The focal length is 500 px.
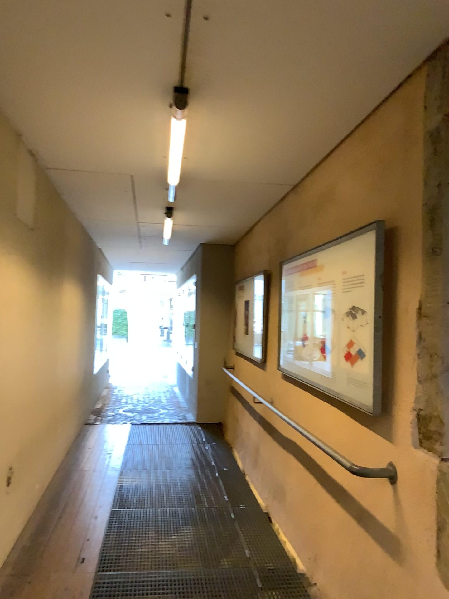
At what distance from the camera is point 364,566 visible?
2.35 metres

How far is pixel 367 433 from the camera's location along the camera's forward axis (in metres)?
2.40

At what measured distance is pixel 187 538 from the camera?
3436mm

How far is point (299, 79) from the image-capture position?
2.17 m

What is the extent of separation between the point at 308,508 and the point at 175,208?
288cm

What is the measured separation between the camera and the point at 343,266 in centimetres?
270

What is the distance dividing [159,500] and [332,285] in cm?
241

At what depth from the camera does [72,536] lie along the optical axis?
11.1 ft

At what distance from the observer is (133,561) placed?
10.2ft

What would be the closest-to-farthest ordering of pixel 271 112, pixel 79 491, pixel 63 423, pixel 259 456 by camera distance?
pixel 271 112 → pixel 79 491 → pixel 259 456 → pixel 63 423

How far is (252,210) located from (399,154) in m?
2.75

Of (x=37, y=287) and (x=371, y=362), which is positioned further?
(x=37, y=287)

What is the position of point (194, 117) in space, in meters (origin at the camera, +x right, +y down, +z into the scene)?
(-0.17, -0.95, 2.64)

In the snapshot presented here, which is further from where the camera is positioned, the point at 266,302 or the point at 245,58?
the point at 266,302

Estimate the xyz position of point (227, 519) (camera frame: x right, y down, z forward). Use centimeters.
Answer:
(1, 167, 378)

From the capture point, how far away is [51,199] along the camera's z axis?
416 cm

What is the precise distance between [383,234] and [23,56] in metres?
1.74

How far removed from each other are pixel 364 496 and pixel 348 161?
70.6 inches

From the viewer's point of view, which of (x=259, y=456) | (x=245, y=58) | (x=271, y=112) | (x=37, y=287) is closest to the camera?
(x=245, y=58)

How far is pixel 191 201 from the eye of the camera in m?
4.52

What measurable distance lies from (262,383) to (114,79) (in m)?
3.21

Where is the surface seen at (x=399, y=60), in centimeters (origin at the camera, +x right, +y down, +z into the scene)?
(71, -96, 204)

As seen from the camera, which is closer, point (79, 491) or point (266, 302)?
point (79, 491)
